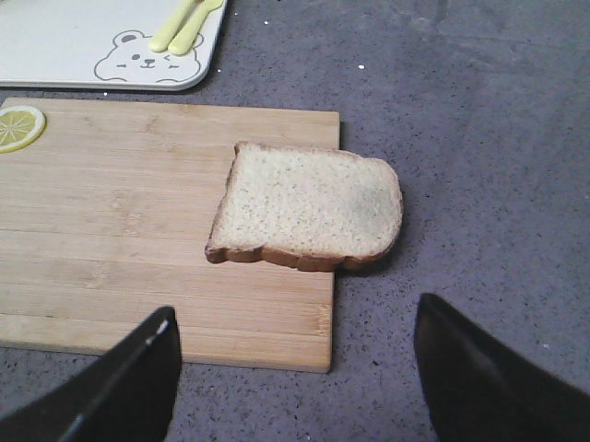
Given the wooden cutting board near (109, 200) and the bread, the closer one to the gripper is the bread.
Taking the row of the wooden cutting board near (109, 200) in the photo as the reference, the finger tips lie below it.
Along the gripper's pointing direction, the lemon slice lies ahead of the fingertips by 32.2 cm.
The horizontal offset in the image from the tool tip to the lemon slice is 25.3 cm left.
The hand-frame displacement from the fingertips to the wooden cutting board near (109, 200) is 15.3 cm left, 5.1 cm down and 24.9 cm forward.
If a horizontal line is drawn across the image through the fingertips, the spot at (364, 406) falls below it.
